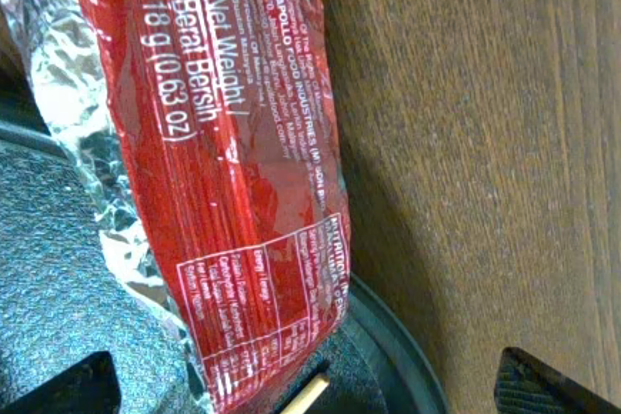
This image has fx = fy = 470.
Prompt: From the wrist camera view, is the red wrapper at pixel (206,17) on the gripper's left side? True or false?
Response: True

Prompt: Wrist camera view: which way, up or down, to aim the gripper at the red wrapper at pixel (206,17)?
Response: Up

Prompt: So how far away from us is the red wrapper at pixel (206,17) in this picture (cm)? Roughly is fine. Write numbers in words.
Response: Eight centimetres

